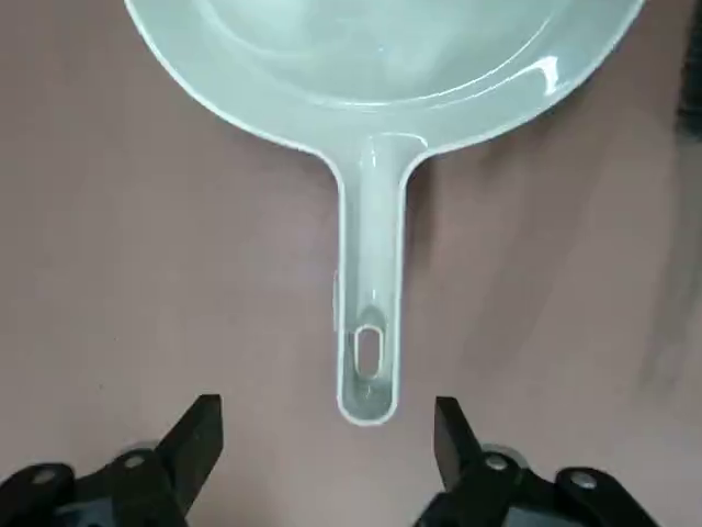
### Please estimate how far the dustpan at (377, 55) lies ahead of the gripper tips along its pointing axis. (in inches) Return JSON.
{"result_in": 3.0}

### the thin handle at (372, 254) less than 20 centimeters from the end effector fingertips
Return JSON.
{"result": true}

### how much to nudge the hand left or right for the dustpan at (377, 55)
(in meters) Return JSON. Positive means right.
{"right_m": 0.019}

